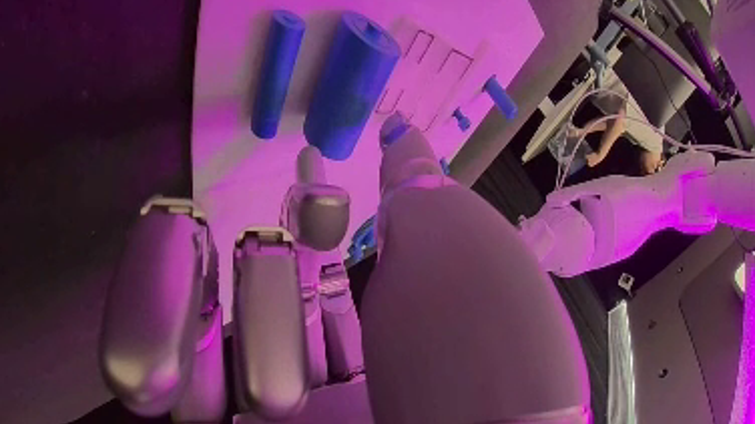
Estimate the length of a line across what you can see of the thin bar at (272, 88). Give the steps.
Actual span ≈ 5.0 cm
Edge pixels: (261, 136), (290, 13)
Span in pixels = √((290 - 261)² + (136 - 13)²) = 126 px
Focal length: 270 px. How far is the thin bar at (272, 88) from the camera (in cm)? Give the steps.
Distance = focal length · actual span / span in pixels = 270 · 5.0 / 126 = 10.7 cm
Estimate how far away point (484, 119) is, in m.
0.398
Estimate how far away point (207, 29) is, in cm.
8.4
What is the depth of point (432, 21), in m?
0.161
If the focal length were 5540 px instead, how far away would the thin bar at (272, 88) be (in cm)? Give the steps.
Distance = focal length · actual span / span in pixels = 5540 · 5.0 / 126 = 219.8 cm
